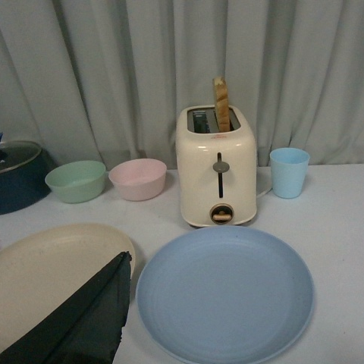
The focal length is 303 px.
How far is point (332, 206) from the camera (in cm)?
57.7
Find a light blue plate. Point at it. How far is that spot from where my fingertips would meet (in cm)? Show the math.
Where the fingertips would meet: at (240, 253), depth ≈ 10.0 cm
Light blue plate: at (224, 294), depth ≈ 40.0 cm
Forward = object depth - fingertip depth = 40.0 - 10.0 = 30.0 cm
Right of the fingertips ≈ 0.2 cm
Down from the fingertips ≈ 12.2 cm
Straight-line distance = √(forward² + right² + down²) = √(30.0² + 0.2² + 12.2²) = 32.4 cm
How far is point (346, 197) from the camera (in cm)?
60.0
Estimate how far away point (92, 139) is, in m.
0.658
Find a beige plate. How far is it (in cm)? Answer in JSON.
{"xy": [43, 281], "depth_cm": 42.6}
